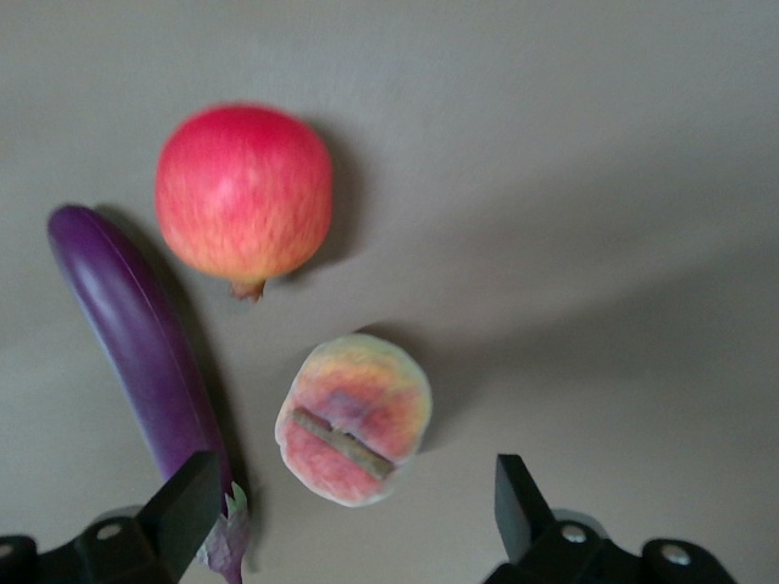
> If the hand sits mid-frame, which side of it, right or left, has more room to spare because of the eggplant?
Right
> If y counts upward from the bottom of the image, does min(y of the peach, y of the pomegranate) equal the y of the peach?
Yes
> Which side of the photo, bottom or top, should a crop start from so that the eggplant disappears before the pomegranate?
Bottom
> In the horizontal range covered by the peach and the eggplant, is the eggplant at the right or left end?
Left
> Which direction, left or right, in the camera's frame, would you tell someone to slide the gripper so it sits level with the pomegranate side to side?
Left
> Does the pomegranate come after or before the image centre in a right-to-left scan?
After
